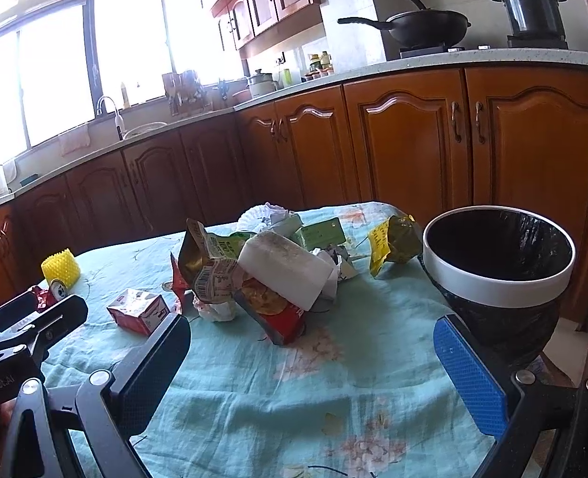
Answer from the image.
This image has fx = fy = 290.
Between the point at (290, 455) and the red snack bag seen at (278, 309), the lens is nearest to the point at (290, 455).
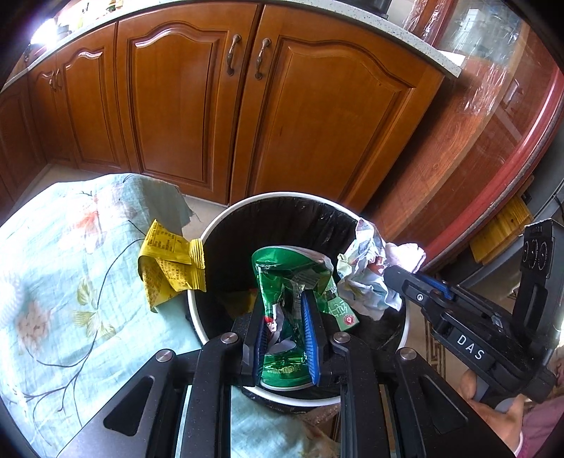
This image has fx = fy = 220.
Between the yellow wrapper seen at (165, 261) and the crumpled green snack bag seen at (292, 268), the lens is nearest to the crumpled green snack bag.
